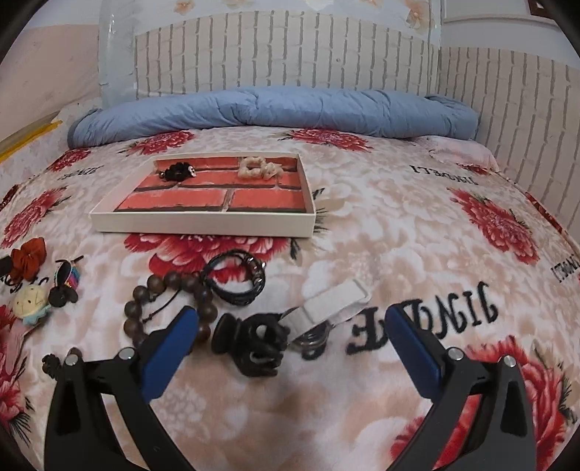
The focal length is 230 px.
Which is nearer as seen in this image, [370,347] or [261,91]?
[370,347]

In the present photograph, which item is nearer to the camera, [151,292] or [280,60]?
[151,292]

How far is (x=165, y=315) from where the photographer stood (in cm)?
18.0

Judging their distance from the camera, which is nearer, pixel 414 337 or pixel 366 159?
pixel 414 337

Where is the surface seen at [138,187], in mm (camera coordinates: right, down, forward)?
(-296, -95, 368)

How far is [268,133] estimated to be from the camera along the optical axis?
0.69m

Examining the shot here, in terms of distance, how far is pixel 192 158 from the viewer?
0.44 metres

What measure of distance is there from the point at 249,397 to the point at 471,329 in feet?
0.73

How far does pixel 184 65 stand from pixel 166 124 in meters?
0.55

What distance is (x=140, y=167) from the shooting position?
1.240ft

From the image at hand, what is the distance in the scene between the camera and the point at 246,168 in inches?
16.07

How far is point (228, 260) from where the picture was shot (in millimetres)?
247

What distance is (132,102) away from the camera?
0.76 m

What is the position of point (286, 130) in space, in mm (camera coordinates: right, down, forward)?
(-13, -370, 747)

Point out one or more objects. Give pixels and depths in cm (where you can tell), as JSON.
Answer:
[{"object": "wooden bead bracelet", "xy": [168, 311]}, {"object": "tray", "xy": [201, 226], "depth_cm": 26.6}, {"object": "black cord bracelet", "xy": [236, 279]}, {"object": "white clip", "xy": [334, 301], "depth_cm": 17.3}]

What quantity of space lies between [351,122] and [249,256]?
2.423 feet

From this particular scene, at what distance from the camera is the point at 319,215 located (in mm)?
331

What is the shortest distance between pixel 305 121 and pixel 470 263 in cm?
71.7
